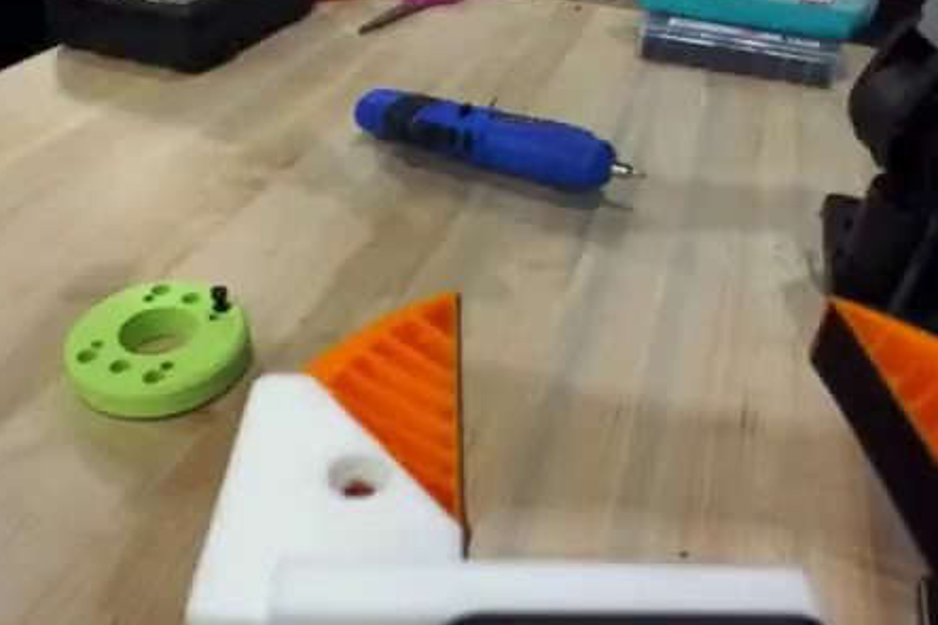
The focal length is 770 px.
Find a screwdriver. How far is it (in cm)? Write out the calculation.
Location: (551, 153)
Endpoints: (356, 104), (644, 176)
Apparent size = sqrt((644 - 356)**2 + (176 - 104)**2) = 297 px
True size ~ 22.9 cm
Depth = focal length * true size / apparent size = 770 * 22.9 / 297 = 59.4 cm
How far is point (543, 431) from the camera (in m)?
0.38
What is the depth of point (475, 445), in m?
0.37
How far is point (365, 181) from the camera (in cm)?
56.8
